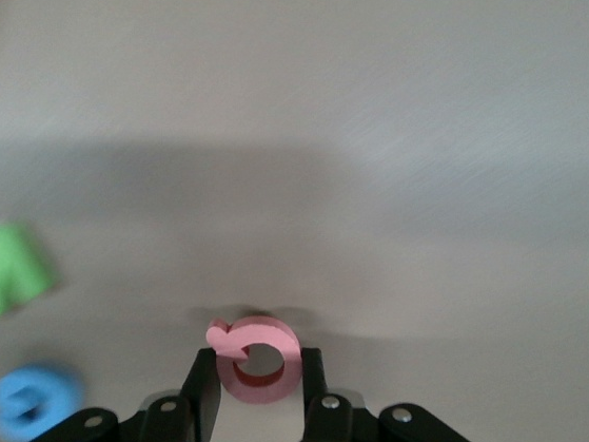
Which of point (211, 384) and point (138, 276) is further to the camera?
point (138, 276)

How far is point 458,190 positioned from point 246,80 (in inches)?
3.69

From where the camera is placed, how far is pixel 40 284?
162mm

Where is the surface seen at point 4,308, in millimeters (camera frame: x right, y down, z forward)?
(-121, 37, 166)

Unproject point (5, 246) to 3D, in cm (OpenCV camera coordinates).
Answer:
(-11.4, 1.0, 15.7)

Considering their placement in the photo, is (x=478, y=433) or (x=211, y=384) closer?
(x=211, y=384)

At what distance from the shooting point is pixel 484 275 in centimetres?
16.7

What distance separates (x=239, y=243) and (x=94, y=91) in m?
0.082

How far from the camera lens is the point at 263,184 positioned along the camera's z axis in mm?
162

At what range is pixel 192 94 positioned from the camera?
15.7 cm

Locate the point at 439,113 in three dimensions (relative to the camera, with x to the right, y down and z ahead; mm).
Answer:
(56, -42, 159)

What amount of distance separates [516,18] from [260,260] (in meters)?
0.135

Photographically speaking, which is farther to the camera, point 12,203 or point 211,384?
point 12,203

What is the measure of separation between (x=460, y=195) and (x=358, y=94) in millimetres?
57

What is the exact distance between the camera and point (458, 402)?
17.3 cm

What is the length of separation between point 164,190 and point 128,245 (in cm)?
2.8

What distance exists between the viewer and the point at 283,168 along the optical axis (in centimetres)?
16.1

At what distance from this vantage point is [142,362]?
171mm

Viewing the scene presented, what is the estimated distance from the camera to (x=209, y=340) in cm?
14.6

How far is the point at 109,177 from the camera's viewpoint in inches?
6.35

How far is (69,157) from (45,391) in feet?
0.321
